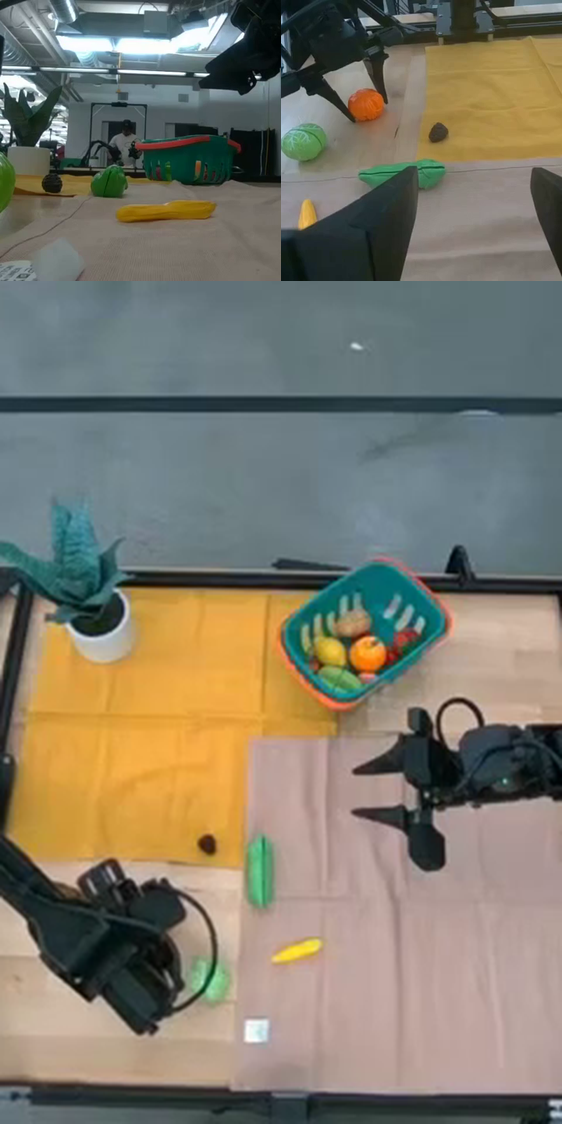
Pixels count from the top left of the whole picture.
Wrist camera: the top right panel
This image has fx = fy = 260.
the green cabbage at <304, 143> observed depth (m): 0.311
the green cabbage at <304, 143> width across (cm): 5.2
